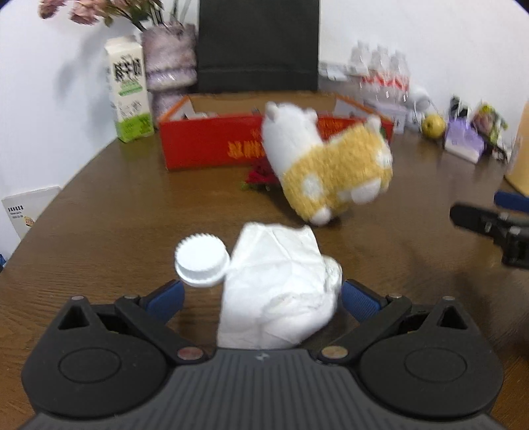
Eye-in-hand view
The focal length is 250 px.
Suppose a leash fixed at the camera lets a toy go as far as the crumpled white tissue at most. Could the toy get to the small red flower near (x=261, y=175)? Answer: no
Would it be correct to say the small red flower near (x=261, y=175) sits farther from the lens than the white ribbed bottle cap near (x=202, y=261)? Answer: yes
